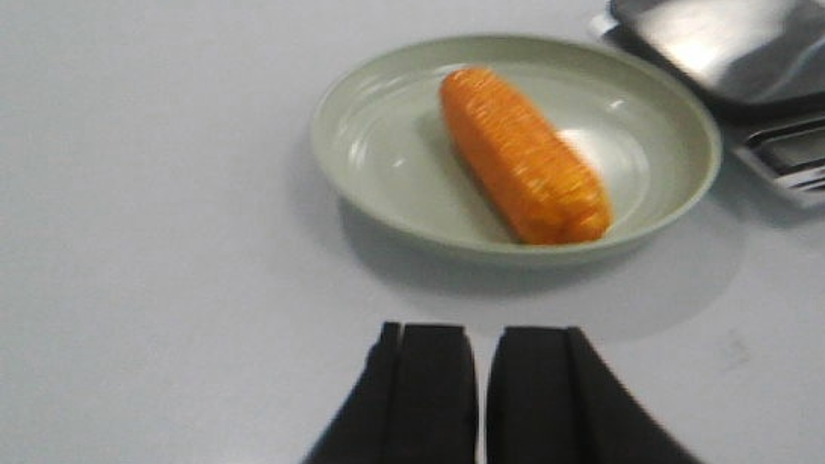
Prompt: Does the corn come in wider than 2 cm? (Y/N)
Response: Y

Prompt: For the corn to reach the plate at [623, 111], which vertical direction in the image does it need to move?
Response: up

